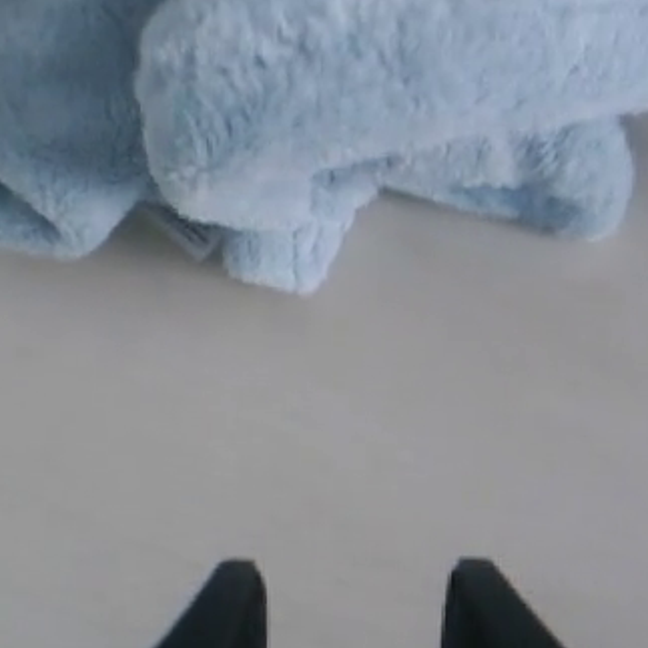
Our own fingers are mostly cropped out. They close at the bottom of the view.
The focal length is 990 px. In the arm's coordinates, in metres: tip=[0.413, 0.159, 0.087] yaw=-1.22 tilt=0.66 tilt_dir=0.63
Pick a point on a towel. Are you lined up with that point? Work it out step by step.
Towel: at (386, 71)
Going straight down, the gripper lands at: (443, 642)
Offset right in the image ≈ -0.001 m
Offset up in the image ≈ 0.090 m
Image right, in the arm's axes = (cos(yaw), sin(yaw)) = (cos(-1.22), sin(-1.22)) = (0.344, -0.939)
Image up, in the arm's axes = (-sin(yaw), cos(yaw)) = (0.939, 0.344)
Move = offset right × image right + offset up × image up = -0.001 × (0.344, -0.939) + 0.090 × (0.939, 0.344) = (0.084, 0.032) m
Target = tip + move = (0.413, 0.159) + (0.084, 0.032) = (0.497, 0.191) m
Length of the move = √(0.084² + 0.032²) = 0.090 m
Lined up (within 0.02 m)? 0.090 ≥ 0.02, so no
